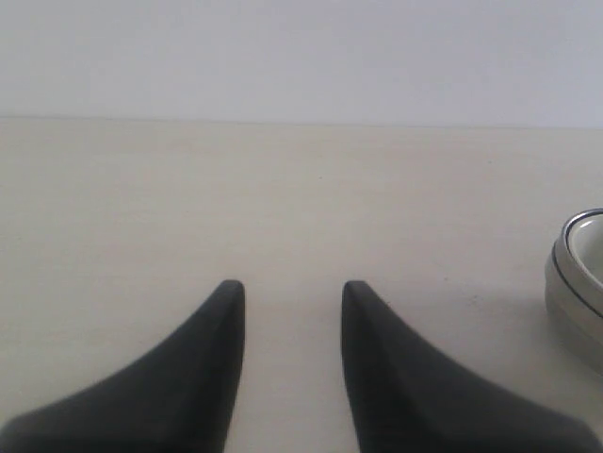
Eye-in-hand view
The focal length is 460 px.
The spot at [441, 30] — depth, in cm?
61.2 centimetres
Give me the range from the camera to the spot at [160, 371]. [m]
0.072 metres
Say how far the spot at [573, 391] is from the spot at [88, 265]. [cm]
38.5 centimetres
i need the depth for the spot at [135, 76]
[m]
0.631 metres
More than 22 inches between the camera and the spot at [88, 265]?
No
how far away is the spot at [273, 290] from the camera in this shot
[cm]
38.6 centimetres
